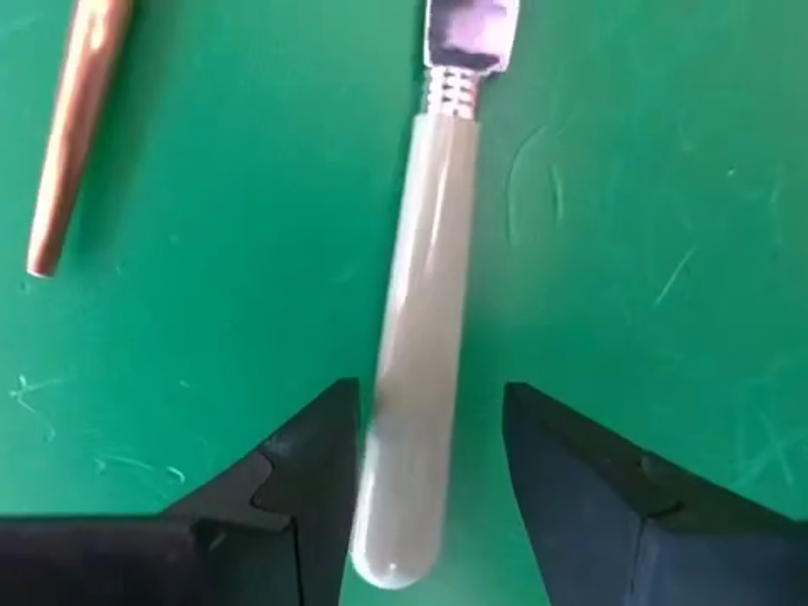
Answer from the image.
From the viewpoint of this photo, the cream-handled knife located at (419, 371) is 11 centimetres away.
